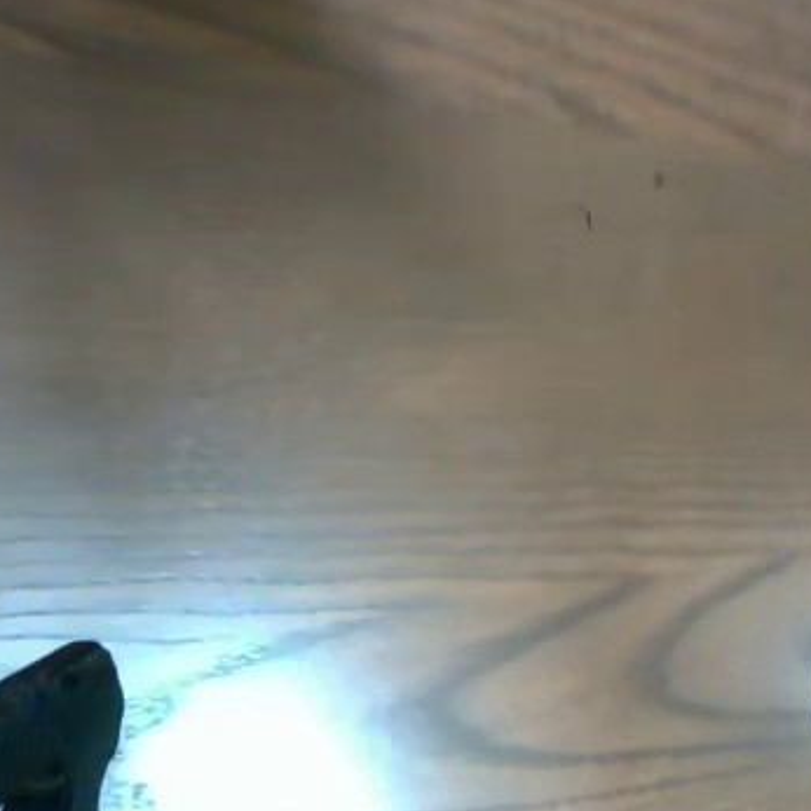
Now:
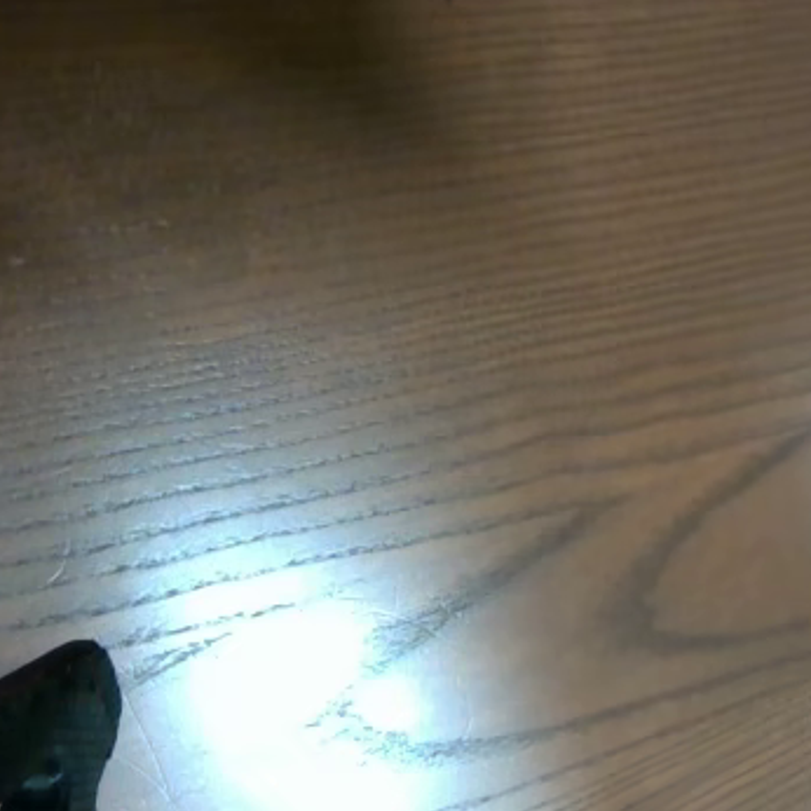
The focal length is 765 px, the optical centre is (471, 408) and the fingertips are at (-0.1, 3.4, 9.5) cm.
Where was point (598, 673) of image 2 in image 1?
[623, 717]
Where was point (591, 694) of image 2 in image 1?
[617, 734]
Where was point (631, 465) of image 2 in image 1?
[664, 553]
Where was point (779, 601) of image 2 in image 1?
[760, 690]
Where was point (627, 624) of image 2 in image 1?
[648, 681]
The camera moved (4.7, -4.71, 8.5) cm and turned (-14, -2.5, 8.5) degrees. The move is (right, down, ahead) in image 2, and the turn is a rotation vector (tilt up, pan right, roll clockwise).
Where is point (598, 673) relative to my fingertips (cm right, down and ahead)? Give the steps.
Same point in image 1: (623, 717)
Lens distortion: small
Corrected for the turn = (623, 717) rotated by (14, 2.5, -8.5) degrees = (676, 492)
Shift in y = 492 − 673 = -181 px
Pixels from centre = 492 − 408 = 84 px
Depth = (focal length × move down − pixels from centre × move ahead) ÷ shift = (765 × (-4.71) − 84 × 8.5) ÷ (-181) = (-3603.15 − 714) ÷ (-181) = -4317.15 ÷ (-181) = 23.9 cm
Right of the camera = (x − centre x) × depth ÷ focal length = (598 − 471) × 23.9 ÷ 765 = 4.0 cm
Down from the camera = (y − centre y) × depth ÷ focal length = (673 − 408) × 23.9 ÷ 765 = 8.3 cm
From the fingertips = (right, down, depth) − fingertips = (4.0, 8.3, 23.9) − (-0.1, 3.4, 9.5) = (4.1, 4.9, 14.4) cm
If I closed now, would that point be between the fingertips? no
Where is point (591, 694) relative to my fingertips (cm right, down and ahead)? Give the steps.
Same point in image 1: (617, 734)
Lens distortion: small
Corrected for the turn = (617, 734) rotated by (14, 2.5, -8.5) degrees = (672, 508)
Shift in y = 508 − 694 = -186 px
Pixels from centre = 508 − 408 = 100 px
Depth = (focal length × move down − pixels from centre × move ahead) ÷ shift = (765 × (-4.71) − 100 × 8.5) ÷ (-186) = (-3603.15 − 850) ÷ (-186) = -4453.15 ÷ (-186) = 23.9 cm
Right of the camera = (x − centre x) × depth ÷ focal length = (591 − 471) × 23.9 ÷ 765 = 3.7 cm
Down from the camera = (y − centre y) × depth ÷ focal length = (694 − 408) × 23.9 ÷ 765 = 8.9 cm
From the fingertips = (right, down, depth) − fingertips = (3.7, 8.9, 23.9) − (-0.1, 3.4, 9.5) = (3.8, 5.5, 14.4) cm
If I closed now, would that point be between the fingertips? no
